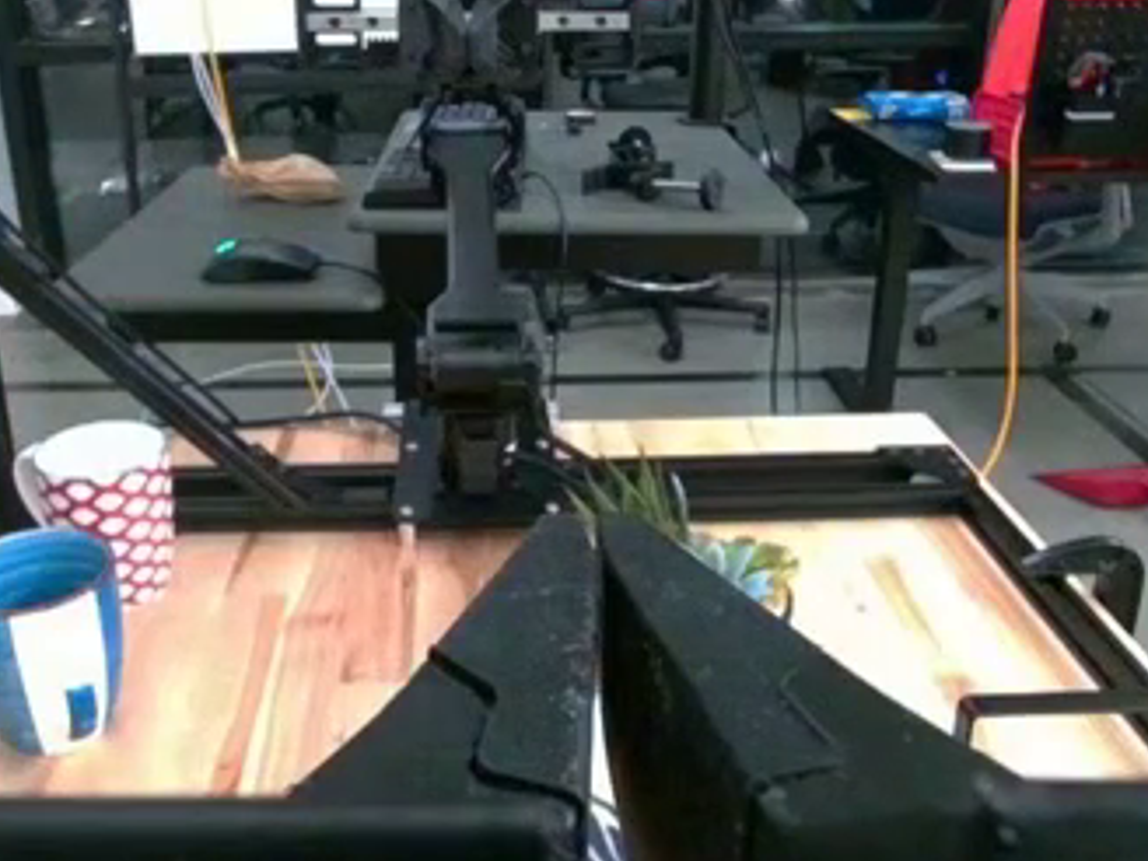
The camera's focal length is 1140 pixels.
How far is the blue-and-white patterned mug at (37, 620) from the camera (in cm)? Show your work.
Actual size: about 11.7 cm
Opposite edges: (17, 537), (69, 747)
Apparent size = sqrt((69 - 17)^2 + (747 - 537)^2) = 216 px
Depth = focal length * actual size / apparent size = 1140 * 11.7 / 216 = 61.8 cm
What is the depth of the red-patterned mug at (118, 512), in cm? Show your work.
Actual size: about 7.9 cm
Opposite edges: (40, 519), (169, 509)
Apparent size = sqrt((169 - 40)^2 + (519 - 509)^2) = 129 px
Depth = focal length * actual size / apparent size = 1140 * 7.9 / 129 = 69.8 cm
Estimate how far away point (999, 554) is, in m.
0.802
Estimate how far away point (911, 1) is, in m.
3.650
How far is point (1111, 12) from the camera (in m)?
2.159
